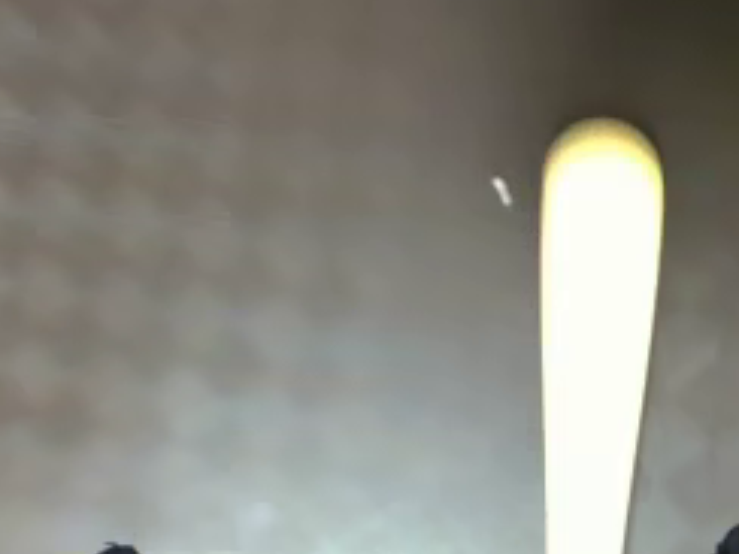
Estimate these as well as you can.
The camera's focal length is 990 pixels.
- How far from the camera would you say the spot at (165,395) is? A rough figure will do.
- 8 inches.
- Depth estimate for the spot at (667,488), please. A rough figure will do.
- 8 inches.
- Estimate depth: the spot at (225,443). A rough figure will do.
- 8 inches.
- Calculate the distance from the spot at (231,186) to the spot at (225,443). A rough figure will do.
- 2 inches.
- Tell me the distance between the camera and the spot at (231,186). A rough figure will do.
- 8 inches.
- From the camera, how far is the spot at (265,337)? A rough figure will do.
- 8 inches.
